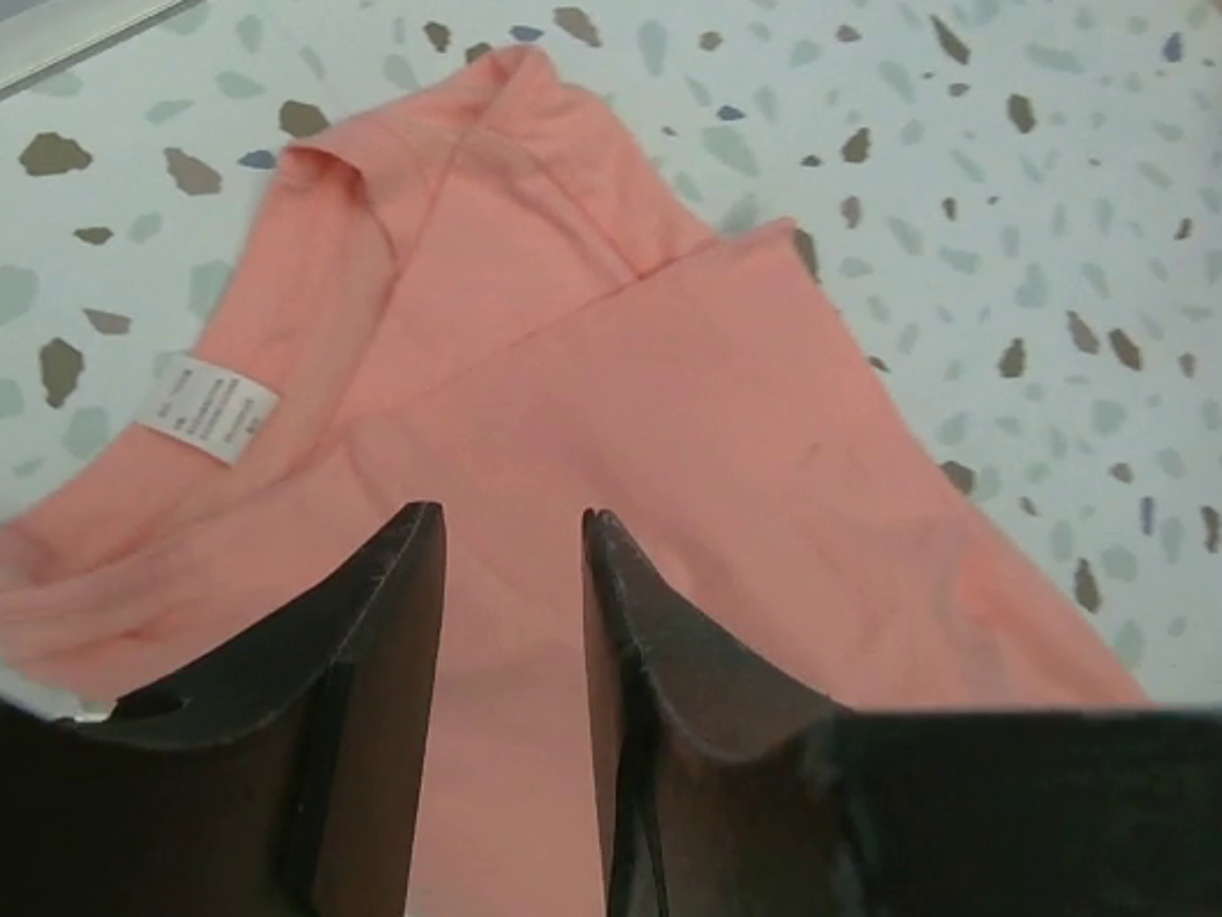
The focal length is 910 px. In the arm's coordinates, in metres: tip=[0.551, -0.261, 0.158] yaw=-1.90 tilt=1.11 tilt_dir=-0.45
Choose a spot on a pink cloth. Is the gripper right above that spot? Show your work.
Pink cloth: pixel (491, 323)
Spot straight below the gripper: (413, 565)
Offset right in the image ~ 0.023 m
Offset up in the image ~ 0.081 m
Image right, in the arm's axes = (cos(yaw), sin(yaw)) = (cos(-1.90), sin(-1.90)) = (-0.323, -0.946)
Image up, in the arm's axes = (-sin(yaw), cos(yaw)) = (0.946, -0.323)
Move = offset right * image right + offset up * image up = 0.023 * (-0.323, -0.946) + 0.081 * (0.946, -0.323) = (0.069, -0.048) m
Target = tip + move = (0.551, -0.261) + (0.069, -0.048) = (0.620, -0.309) m
Length of the move = sqrt(0.069**2 + (-0.048)**2) = 0.084 m
Lined up (within 0.02 m)? 0.084 >= 0.02, so no
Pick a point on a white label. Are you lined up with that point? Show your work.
White label: pixel (204, 404)
Spot straight below the gripper: (413, 565)
Offset right in the image ~ -0.065 m
Offset up in the image ~ 0.048 m
Image right, in the arm's axes = (cos(yaw), sin(yaw)) = (cos(-1.90), sin(-1.90)) = (-0.323, -0.946)
Image up, in the arm's axes = (-sin(yaw), cos(yaw)) = (0.946, -0.323)
Move = offset right * image right + offset up * image up = -0.065 * (-0.323, -0.946) + 0.048 * (0.946, -0.323) = (0.066, 0.046) m
Target = tip + move = (0.551, -0.261) + (0.066, 0.046) = (0.617, -0.215) m
Length of the move = sqrt(0.066**2 + 0.046**2) = 0.080 m
Lined up (within 0.02 m)? 0.080 >= 0.02, so no
